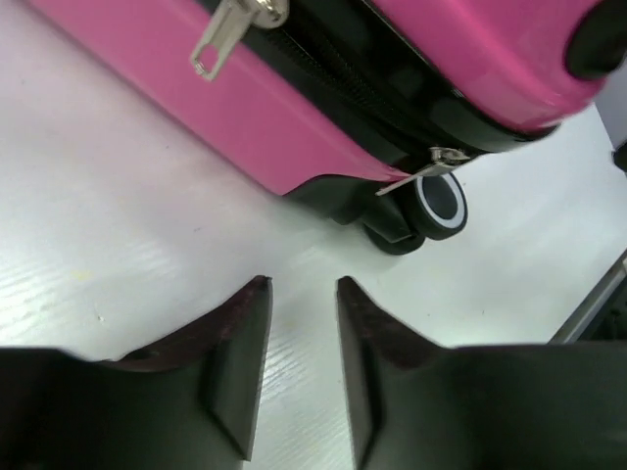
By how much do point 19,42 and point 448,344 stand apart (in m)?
0.316

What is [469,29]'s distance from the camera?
0.323ft

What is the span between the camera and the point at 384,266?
0.272 m

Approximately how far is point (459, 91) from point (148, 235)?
6.16 inches

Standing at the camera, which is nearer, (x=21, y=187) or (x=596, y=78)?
(x=596, y=78)

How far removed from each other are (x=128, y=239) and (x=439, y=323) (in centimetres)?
22.1

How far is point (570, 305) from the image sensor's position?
1.291 ft

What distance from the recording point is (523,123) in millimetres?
116

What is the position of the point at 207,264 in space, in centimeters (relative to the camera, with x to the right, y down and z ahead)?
(-5.9, 1.3, 20.6)

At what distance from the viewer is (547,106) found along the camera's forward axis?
0.355ft

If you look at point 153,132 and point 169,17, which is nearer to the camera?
point 169,17

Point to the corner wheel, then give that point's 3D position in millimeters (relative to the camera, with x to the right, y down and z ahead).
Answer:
[431, 201], at (68, -23, 225)

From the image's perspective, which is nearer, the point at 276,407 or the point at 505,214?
the point at 276,407

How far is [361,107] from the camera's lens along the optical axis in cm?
13.0

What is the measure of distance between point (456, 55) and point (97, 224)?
6.63 inches

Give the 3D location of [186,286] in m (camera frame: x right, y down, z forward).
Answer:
(-0.067, 0.024, 0.198)

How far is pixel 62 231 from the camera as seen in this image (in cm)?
17.4

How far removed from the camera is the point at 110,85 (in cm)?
19.8
